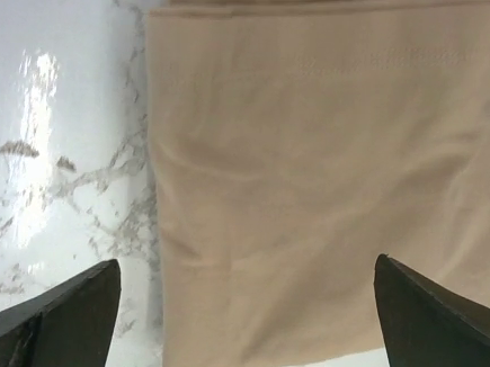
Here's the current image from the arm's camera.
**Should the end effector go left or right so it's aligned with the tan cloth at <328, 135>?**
right

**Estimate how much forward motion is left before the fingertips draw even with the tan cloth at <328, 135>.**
9.7 cm

